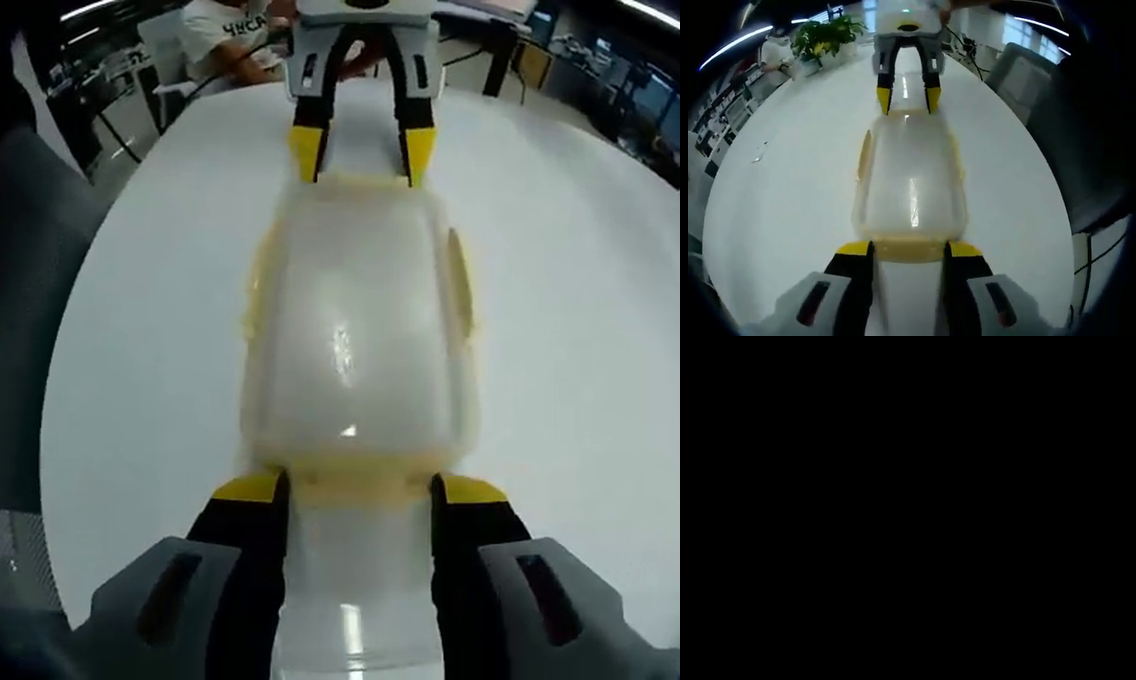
the point at (1010,198) distance to camera = 14.2 cm
sensor-to-container at (910,183) distance = 15.8 cm
the point at (915,70) depth value = 36.3 cm
farther one between the point at (815,168) and the point at (963,92) = the point at (963,92)
depth of the point at (821,219) = 13.7 cm
